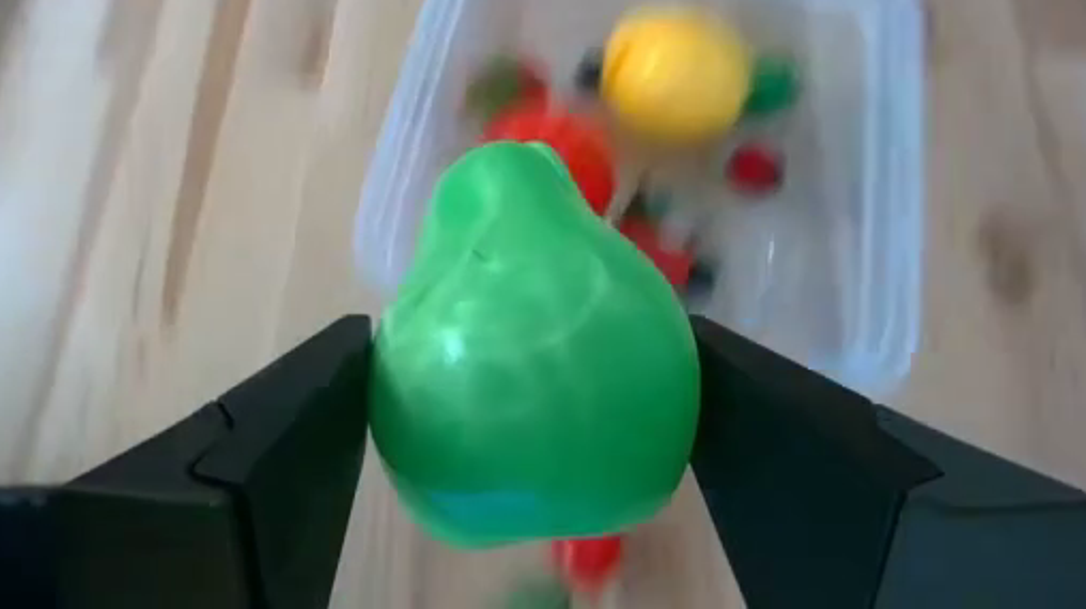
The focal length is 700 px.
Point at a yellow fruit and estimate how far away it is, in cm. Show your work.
Location: (676, 56)
Edges: (601, 75), (749, 75)
Span in the image = 749 - 601 = 148 px
Actual span ~ 5.5 cm
Depth = focal length * actual span / span in the image = 700 * 5.5 / 148 = 26.0 cm
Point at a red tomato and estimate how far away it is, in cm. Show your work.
Location: (586, 558)
Edges: (557, 567), (619, 561)
Span in the image = sqrt((619 - 557)**2 + (567 - 561)**2) = 62 px
Actual span ~ 2.1 cm
Depth = focal length * actual span / span in the image = 700 * 2.1 / 62 = 23.7 cm
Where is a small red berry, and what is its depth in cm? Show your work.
Location: (753, 172)
Edges: (728, 161), (780, 178)
Span in the image = sqrt((780 - 728)**2 + (178 - 161)**2) = 55 px
Actual span ~ 2.3 cm
Depth = focal length * actual span / span in the image = 700 * 2.3 / 55 = 29.3 cm
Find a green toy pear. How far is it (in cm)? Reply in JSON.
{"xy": [535, 370], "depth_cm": 8.4}
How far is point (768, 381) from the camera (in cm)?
8.1
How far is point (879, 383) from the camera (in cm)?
25.6
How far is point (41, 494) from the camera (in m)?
0.035
